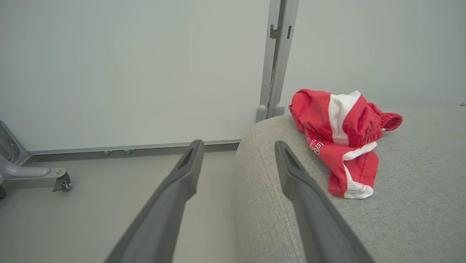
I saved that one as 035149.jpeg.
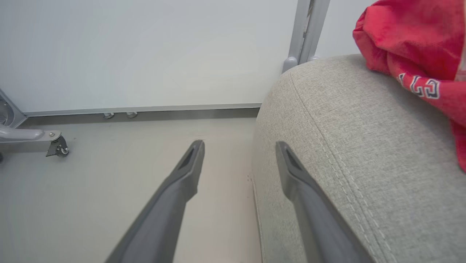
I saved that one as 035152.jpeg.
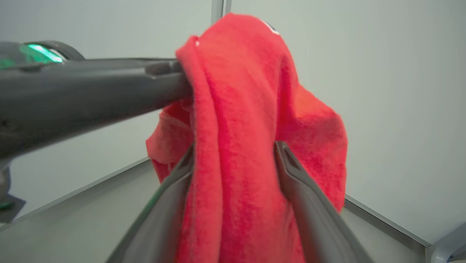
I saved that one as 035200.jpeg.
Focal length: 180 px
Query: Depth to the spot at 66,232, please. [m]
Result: 0.562 m
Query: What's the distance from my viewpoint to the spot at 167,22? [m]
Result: 0.559 m
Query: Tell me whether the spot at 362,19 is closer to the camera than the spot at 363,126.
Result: yes
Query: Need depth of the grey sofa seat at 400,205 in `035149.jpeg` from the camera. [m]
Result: 0.209 m
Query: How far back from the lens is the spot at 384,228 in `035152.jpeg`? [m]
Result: 0.108 m
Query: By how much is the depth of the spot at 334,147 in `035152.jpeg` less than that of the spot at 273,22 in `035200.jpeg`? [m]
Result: 0.465 m
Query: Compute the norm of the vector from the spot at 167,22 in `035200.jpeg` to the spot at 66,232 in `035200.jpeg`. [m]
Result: 0.760 m
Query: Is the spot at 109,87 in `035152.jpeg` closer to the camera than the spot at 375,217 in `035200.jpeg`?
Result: yes
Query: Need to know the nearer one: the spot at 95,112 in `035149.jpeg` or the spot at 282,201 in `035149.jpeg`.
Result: the spot at 282,201 in `035149.jpeg`
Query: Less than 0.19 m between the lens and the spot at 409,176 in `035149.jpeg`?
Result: no
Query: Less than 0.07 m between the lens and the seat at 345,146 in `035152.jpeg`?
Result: no
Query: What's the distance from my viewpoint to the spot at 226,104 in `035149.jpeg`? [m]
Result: 0.699 m
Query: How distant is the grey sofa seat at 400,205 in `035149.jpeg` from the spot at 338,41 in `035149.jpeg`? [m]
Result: 0.590 m
